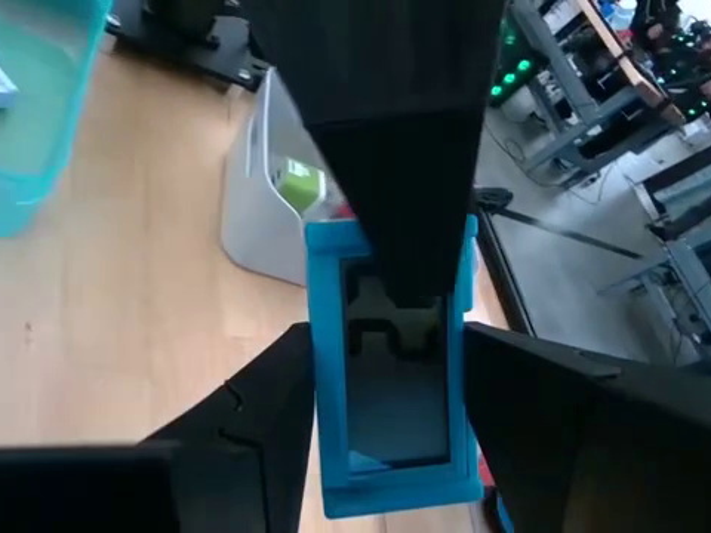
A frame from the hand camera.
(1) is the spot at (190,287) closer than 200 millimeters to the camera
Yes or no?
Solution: No.
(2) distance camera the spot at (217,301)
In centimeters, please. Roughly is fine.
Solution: About 32 centimeters.
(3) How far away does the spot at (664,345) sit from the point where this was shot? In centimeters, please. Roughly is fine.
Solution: About 303 centimeters.
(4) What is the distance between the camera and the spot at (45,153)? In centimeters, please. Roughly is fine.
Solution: About 29 centimeters.
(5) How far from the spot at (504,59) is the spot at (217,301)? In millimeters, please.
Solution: About 3451 millimeters.
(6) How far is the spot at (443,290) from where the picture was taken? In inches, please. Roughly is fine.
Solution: About 4 inches.
